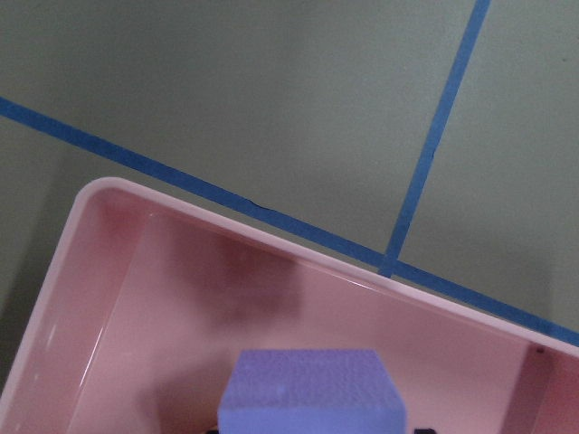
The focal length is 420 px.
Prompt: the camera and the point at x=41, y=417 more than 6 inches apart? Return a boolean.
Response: true

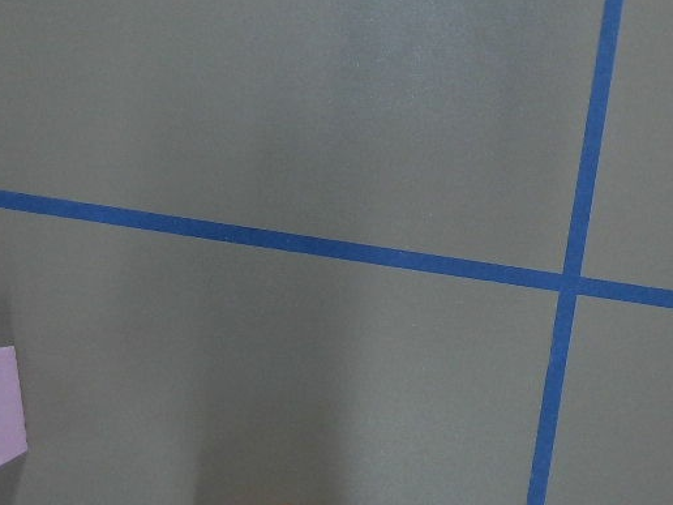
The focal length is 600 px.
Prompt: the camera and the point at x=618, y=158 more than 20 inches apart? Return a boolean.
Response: false

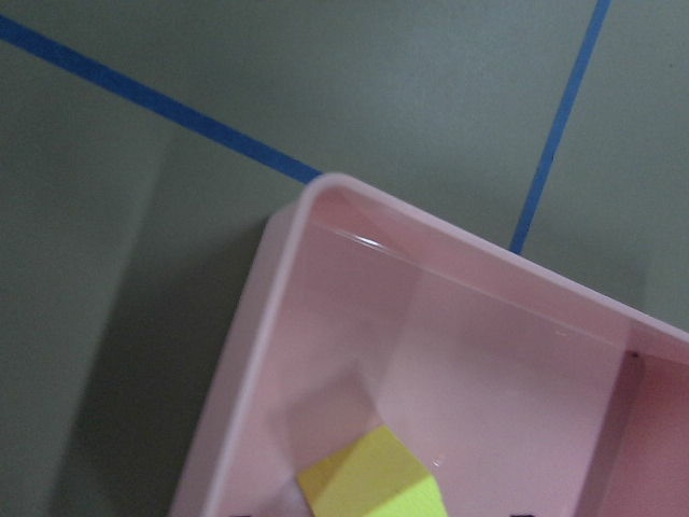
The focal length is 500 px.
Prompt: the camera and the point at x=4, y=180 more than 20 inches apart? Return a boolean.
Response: false

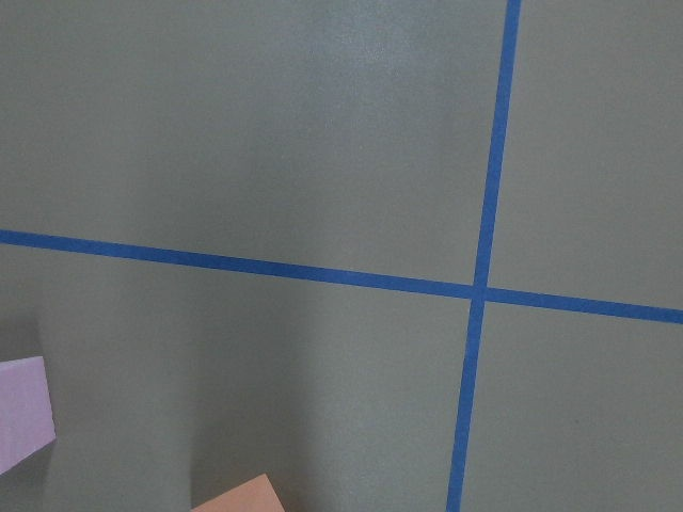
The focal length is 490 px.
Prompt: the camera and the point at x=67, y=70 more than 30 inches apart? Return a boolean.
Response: false

